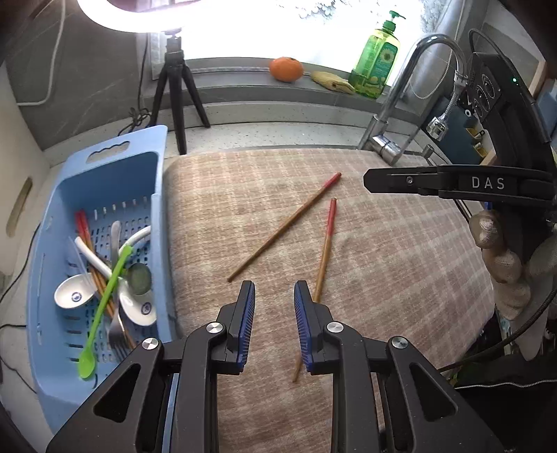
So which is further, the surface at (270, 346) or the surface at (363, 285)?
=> surface at (363, 285)
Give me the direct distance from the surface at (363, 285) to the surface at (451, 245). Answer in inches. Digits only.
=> 8.6
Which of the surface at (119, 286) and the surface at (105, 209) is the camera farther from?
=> surface at (105, 209)
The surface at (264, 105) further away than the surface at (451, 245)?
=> yep
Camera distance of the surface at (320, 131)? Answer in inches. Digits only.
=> 17.4
